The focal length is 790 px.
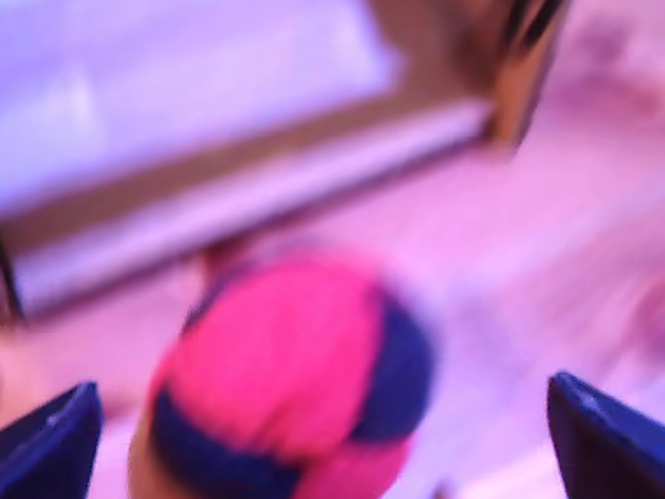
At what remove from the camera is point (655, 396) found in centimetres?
16.9

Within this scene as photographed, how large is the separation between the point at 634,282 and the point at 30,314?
0.135m

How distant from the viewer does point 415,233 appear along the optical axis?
0.188m

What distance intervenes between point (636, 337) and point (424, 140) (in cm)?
6.7

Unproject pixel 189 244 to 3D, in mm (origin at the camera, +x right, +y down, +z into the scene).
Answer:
(-33, -1, 181)

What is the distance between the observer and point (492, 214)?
0.192m

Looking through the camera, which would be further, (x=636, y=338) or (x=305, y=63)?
(x=305, y=63)

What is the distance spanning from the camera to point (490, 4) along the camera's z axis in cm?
21.3

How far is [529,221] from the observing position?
192 mm

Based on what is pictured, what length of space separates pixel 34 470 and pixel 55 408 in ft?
0.047

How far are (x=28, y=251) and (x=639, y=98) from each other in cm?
16.2

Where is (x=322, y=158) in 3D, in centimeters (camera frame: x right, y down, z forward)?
(-0.2, -2.3, 19.6)

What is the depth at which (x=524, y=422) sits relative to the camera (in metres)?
0.163

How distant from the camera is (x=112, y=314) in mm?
170

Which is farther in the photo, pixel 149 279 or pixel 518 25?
pixel 518 25

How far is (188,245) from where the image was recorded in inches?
7.13

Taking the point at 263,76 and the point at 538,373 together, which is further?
the point at 263,76

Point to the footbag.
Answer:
(289,394)
